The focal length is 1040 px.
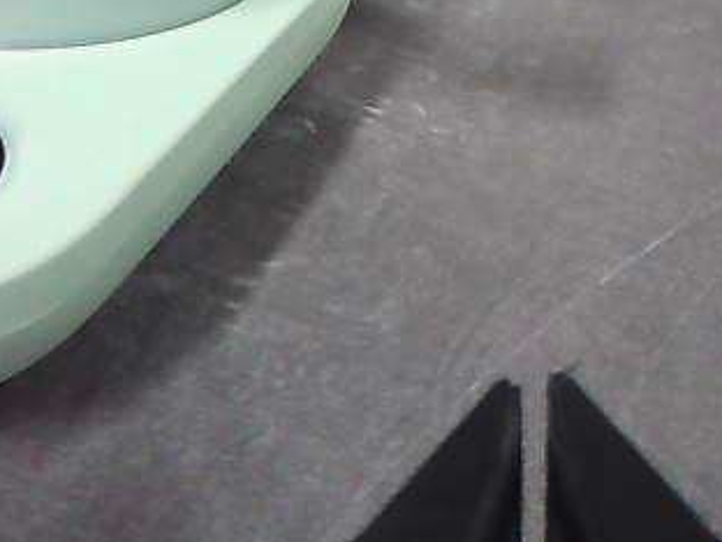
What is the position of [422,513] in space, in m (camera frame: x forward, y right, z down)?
(0.092, 0.005, 0.021)

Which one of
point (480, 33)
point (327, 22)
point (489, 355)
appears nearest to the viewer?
point (489, 355)

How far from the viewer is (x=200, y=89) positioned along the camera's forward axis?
28.9 cm

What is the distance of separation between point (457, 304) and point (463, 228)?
37 millimetres

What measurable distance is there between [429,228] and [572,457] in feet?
0.806

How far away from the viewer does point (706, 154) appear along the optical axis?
39.5 centimetres

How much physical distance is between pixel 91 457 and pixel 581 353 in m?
0.134

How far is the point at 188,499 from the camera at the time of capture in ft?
0.850

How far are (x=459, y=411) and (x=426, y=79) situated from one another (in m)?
0.173

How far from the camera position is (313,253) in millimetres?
329

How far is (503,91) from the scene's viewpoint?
0.416m

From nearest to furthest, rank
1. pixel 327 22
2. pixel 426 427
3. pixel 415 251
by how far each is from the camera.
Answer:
1. pixel 426 427
2. pixel 415 251
3. pixel 327 22

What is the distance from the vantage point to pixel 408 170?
14.46 inches

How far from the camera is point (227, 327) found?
0.991 feet

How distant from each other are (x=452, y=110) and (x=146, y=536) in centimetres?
20.8

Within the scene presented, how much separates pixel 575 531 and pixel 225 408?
0.631ft

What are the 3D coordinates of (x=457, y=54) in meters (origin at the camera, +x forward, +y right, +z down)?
(0.435, 0.040, -0.091)

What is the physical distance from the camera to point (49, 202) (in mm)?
247

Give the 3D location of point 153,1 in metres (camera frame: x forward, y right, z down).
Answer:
(0.301, -0.058, -0.076)

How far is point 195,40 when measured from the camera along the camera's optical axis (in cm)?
30.8

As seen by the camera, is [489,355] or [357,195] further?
[357,195]

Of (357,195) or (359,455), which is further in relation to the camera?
(357,195)

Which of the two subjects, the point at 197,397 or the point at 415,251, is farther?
the point at 415,251
